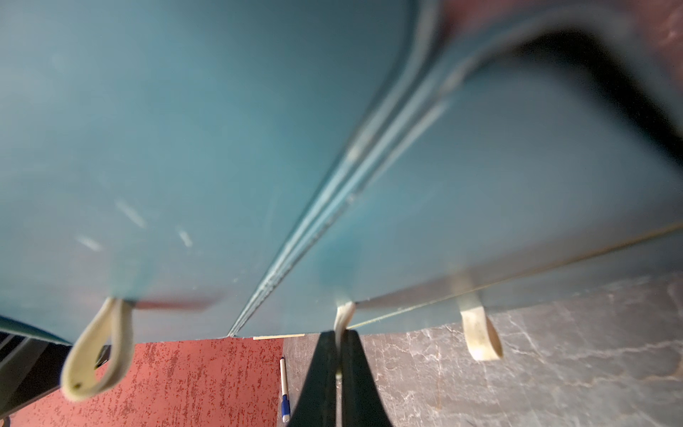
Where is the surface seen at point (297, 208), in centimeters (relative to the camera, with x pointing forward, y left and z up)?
(3.8, 0.6, 0.0)

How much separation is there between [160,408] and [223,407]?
0.12m

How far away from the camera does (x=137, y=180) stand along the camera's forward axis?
32 mm

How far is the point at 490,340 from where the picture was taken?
0.380 ft

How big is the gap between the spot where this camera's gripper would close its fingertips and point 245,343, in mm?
609

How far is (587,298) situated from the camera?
0.384ft

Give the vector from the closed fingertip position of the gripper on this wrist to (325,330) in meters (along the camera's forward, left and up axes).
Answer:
(0.042, 0.007, -0.014)

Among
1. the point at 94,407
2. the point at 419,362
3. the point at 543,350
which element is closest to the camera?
the point at 543,350

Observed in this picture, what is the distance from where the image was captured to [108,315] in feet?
0.21

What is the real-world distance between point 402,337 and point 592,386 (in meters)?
0.13

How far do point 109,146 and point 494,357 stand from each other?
151 millimetres

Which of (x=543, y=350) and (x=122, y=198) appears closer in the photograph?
(x=122, y=198)

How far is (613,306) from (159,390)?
0.72 m

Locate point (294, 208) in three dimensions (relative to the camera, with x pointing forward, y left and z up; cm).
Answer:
(3.8, 0.7, 0.0)

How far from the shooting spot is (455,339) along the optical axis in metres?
0.18

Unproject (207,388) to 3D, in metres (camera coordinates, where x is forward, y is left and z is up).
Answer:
(0.542, 0.292, -0.379)

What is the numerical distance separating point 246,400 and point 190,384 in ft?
0.43

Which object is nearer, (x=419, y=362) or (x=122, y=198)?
(x=122, y=198)

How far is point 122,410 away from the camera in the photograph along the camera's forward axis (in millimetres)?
476

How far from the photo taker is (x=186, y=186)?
0.03m

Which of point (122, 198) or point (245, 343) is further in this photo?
point (245, 343)

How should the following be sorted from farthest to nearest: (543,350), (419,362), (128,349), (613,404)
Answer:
(419,362) → (543,350) → (613,404) → (128,349)

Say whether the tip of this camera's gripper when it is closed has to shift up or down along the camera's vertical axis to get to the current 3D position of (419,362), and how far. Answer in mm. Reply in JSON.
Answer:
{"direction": "down", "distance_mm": 71}

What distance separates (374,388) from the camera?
2.65 inches

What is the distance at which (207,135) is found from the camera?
0.03 m

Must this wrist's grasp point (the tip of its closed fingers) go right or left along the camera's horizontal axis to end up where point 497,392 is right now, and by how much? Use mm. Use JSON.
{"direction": "right", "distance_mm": 98}
